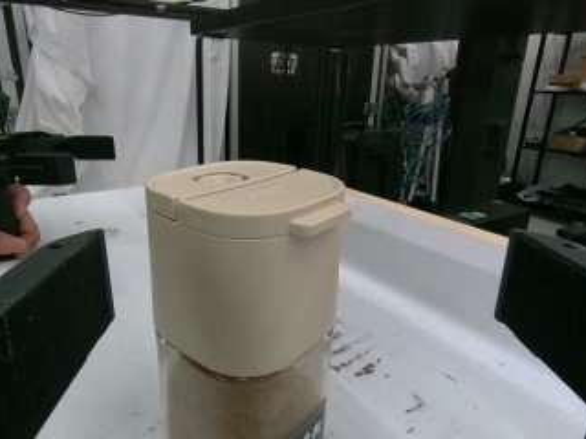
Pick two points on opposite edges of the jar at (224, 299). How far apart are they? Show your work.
Actual size ≈ 6.3 cm
Opposite edges: (152, 299), (336, 299)
Apparent size = 336 - 152 = 184 px
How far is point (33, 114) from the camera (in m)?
1.533
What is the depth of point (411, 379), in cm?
22.6
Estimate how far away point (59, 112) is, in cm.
155.9
